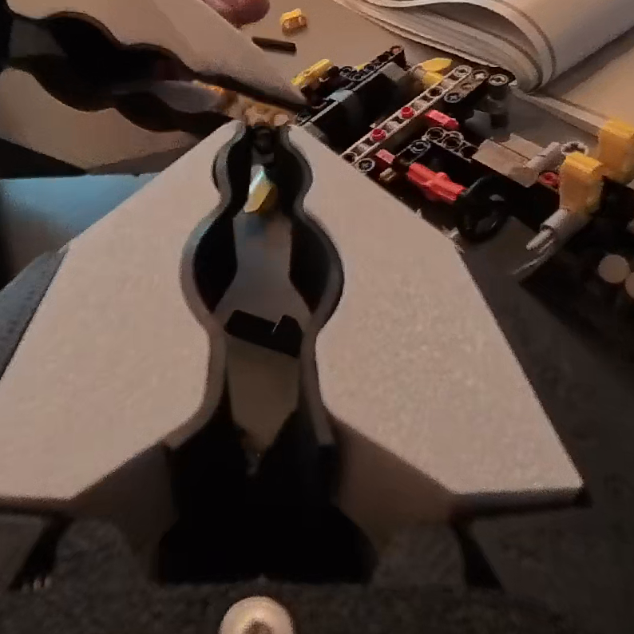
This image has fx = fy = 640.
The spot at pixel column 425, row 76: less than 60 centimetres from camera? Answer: yes
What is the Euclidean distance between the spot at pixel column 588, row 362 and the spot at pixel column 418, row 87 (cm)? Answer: 21.6
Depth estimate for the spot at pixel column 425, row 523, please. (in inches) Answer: 2.8
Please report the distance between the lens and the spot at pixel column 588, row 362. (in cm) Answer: 8.3
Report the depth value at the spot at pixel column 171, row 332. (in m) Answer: 0.083
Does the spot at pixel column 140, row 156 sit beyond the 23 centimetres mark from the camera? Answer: no
